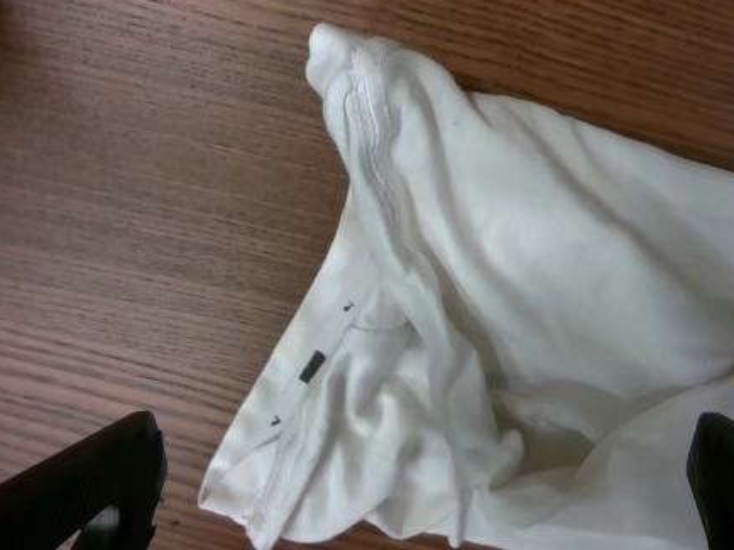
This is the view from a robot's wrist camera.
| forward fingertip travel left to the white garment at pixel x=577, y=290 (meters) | 0.085 |
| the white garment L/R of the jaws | right |
